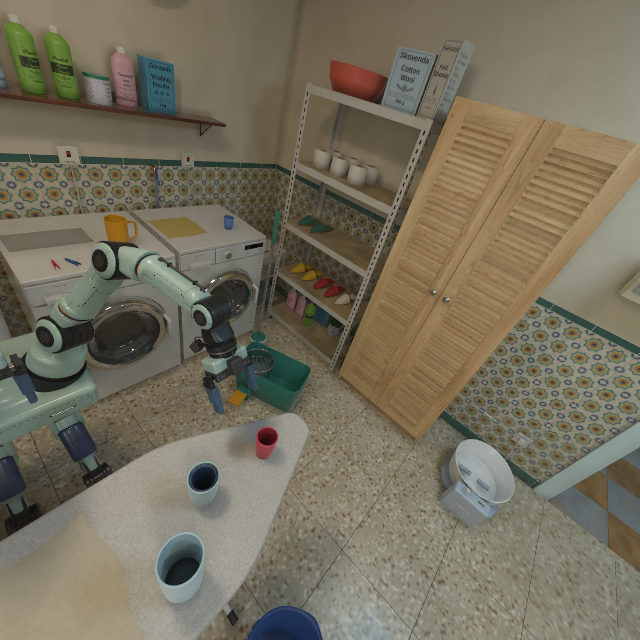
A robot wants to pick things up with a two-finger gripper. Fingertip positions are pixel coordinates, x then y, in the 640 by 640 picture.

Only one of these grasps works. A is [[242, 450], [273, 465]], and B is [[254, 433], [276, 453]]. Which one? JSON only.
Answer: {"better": "B", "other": "slips"}

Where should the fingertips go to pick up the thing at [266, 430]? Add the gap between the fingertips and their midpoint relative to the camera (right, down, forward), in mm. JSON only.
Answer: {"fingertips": [[251, 439], [279, 445]], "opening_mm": 77, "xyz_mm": [-144, 326, 790]}

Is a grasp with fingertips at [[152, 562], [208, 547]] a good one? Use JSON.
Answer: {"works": true}

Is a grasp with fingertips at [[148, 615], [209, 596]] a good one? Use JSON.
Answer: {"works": false, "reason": "slips"}

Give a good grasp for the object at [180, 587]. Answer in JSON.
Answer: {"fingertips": [[157, 591], [207, 566]]}

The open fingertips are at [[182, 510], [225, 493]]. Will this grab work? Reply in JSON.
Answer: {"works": false, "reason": "slips"}

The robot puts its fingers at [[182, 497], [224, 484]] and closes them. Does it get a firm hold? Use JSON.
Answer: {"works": true}

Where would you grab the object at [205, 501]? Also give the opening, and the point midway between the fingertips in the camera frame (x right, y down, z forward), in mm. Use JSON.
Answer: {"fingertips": [[181, 486], [223, 479]], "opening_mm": 89, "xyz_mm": [-264, 368, 671]}

